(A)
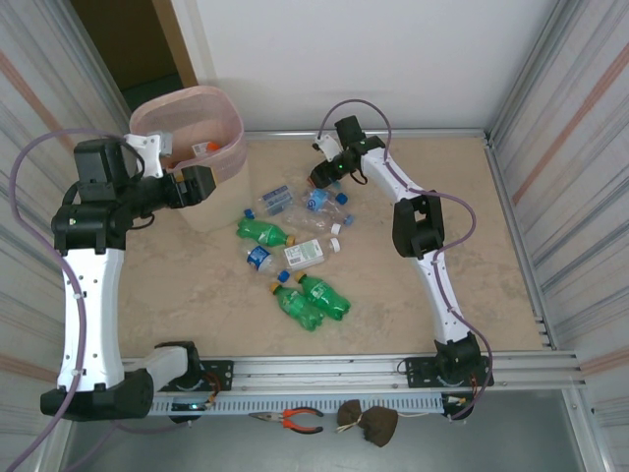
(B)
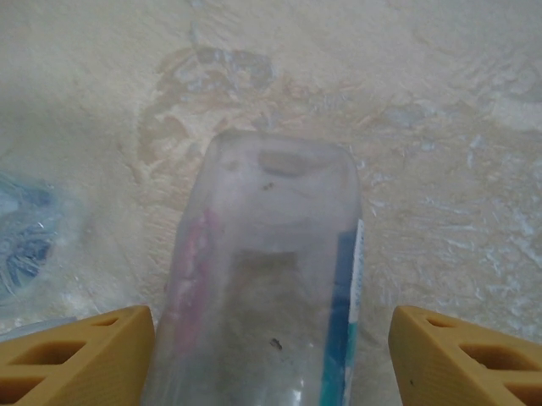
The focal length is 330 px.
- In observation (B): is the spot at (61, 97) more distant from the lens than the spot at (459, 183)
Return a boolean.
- true
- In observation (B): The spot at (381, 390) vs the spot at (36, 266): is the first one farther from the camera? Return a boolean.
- false
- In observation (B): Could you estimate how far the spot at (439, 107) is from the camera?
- 13.9 cm
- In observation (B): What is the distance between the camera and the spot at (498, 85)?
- 13.7 cm
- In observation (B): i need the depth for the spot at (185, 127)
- 15.5 cm
